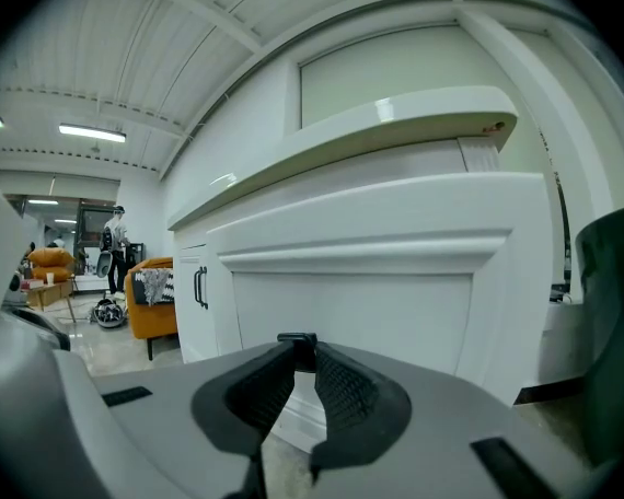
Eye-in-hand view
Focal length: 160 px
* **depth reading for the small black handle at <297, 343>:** 4.2 inches
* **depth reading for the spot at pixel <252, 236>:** 5.3 inches
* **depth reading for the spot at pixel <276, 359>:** 3.2 inches
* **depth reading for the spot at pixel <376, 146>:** 7.6 inches
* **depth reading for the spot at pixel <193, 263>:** 18.9 inches
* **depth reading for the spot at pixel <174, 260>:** 23.6 inches
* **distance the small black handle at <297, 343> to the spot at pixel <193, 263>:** 21.1 inches
